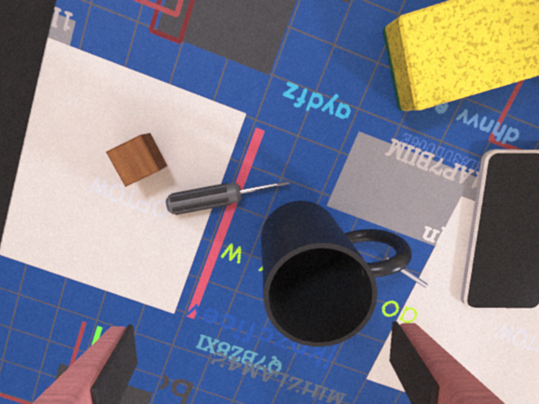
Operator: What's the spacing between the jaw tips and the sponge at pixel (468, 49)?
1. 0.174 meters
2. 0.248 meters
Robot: 2
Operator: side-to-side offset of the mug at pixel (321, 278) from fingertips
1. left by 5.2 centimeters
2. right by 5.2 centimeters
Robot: 2
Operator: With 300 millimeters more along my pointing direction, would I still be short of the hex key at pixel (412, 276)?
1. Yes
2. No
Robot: 2
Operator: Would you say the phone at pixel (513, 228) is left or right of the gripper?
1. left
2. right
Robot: 2
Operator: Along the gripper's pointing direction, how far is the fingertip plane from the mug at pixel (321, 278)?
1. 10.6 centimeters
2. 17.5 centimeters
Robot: 2
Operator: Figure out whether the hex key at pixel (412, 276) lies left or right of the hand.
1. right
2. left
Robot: 1
